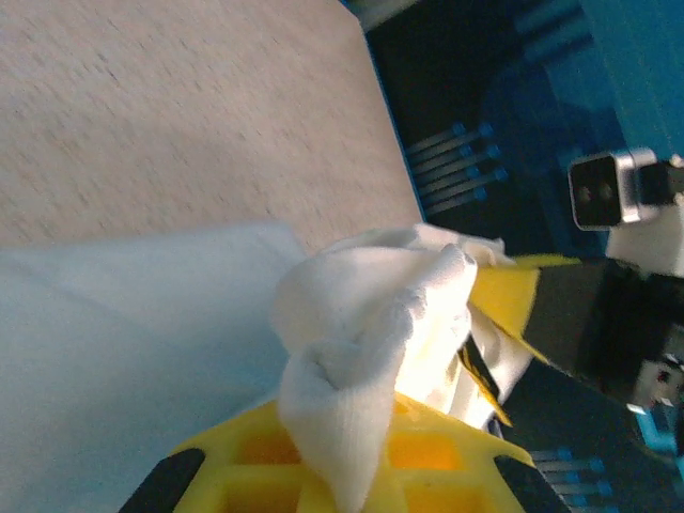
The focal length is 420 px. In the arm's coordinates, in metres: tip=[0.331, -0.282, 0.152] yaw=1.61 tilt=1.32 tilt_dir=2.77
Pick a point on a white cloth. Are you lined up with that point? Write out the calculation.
White cloth: at (347, 314)
Where the gripper would land, going straight down: (36, 460)
Gap right in the image ≈ -0.013 m (as if seen from straight overhead; perspective puts the point's pixel right of the landing spot)
Gap up in the image ≈ 0.016 m
Image right, in the arm's axes = (cos(yaw), sin(yaw)) = (cos(1.61), sin(1.61)) = (-0.039, 0.999)
Image up, in the arm's axes = (-sin(yaw), cos(yaw)) = (-0.999, -0.039)
Move = gap right * image right + gap up * image up = -0.013 * (-0.039, 0.999) + 0.016 * (-0.999, -0.039) = (-0.015, -0.014) m
New position = tip + move = (0.331, -0.282) + (-0.015, -0.014) = (0.316, -0.296) m
Length of the move = sqrt((-0.015)^2 + (-0.014)^2) = 0.021 m
Lined up (within 0.02 m)? 0.021 >= 0.02, so no
